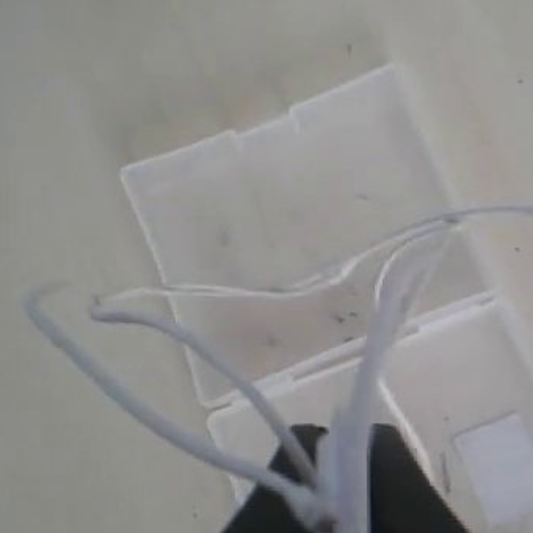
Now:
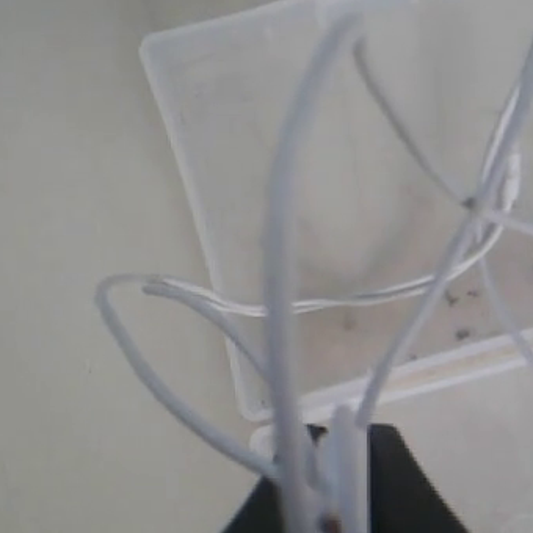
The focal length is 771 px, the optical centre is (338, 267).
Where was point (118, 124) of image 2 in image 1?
[107, 228]
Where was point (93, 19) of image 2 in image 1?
[87, 161]
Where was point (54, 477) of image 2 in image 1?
[76, 471]
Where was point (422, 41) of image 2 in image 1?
[305, 156]
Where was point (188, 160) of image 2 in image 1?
[156, 247]
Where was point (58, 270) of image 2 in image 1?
[72, 329]
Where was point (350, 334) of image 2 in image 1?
[273, 351]
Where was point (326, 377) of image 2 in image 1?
[259, 381]
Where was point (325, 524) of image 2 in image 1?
on the gripper
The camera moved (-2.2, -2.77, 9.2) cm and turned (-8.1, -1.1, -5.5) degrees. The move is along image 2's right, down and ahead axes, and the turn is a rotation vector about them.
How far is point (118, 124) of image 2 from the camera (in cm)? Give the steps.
Match in image 1: (107, 228)
Lens distortion: small
Corrected for the turn = (107, 228) rotated by (8.1, 1.1, 5.5) degrees = (129, 96)
Disparity in y = 96 − 124 = -28 px
Pixels from centre = 96 − 267 = -171 px
Depth = (focal length × move down − pixels from centre × move ahead) ÷ disparity = (771 × (-2.77) − (-171) × 9.2) ÷ (-28) = (-2135.67 − (-1573.2)) ÷ (-28) = -562.47 ÷ (-28) = 20.1 cm
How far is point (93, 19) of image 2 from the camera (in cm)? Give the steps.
Match in image 1: (87, 161)
Lens distortion: small
Corrected for the turn = (87, 161) rotated by (8.1, 1.1, 5.5) degrees = (112, 24)
Disparity in x = 112 − 93 = 19 px
Pixels from centre = 112 − 338 = -226 px
Depth = (focal length × move right − pixels from centre × move ahead) ÷ disparity = (771 × (-2.2) − (-226) × 9.2) ÷ 19 = (-1696.2 − (-2079.2)) ÷ 19 = 383 ÷ 19 = 20.2 cm
